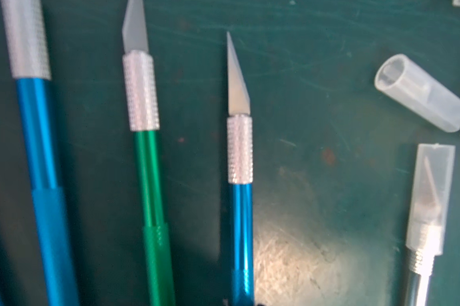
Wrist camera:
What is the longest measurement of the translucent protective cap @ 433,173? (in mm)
41
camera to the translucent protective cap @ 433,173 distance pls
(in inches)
4.1
